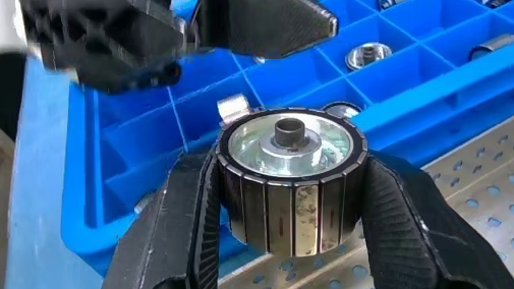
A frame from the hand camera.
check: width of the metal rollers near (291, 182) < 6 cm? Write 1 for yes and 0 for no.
1
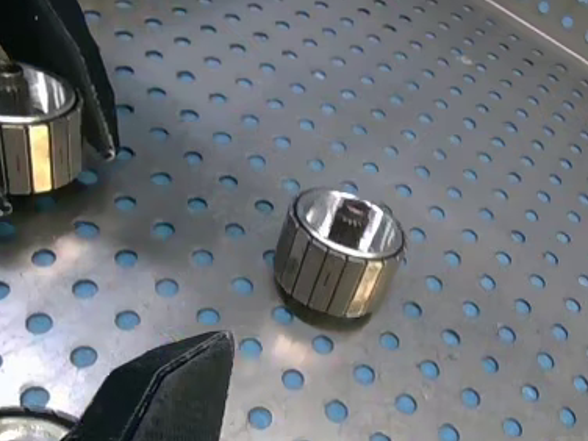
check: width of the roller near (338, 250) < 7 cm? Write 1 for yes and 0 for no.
1
